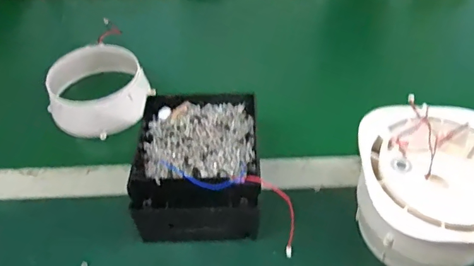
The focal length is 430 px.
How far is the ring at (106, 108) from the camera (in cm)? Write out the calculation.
Opposite edges: (46, 89), (155, 89)
Real size ≈ 14.0 cm
Apparent size = 155 − 46 = 109 px
Depth = focal length × real size ÷ apparent size = 430 × 14.0 ÷ 109 = 55.2 cm
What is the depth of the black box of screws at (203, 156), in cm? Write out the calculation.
Opposite edges: (193, 94), (193, 240)
Real size ≈ 15.2 cm
Apparent size = 240 − 94 = 146 px
Depth = focal length × real size ÷ apparent size = 430 × 15.2 ÷ 146 = 44.8 cm
